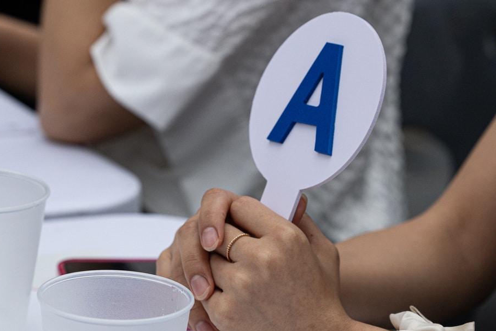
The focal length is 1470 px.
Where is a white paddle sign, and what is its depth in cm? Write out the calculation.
Pixel: (316, 105)
Edge pixels: (270, 208), (354, 15)
Span in pixels = √((354 - 270)² + (208 - 15)²) = 210 px
Physical span ≈ 11.0 cm
Depth = focal length · physical span / span in pixels = 1470 · 11.0 / 210 = 77.0 cm
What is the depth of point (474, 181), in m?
1.018
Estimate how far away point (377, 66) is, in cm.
73.8
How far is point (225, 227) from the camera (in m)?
0.785
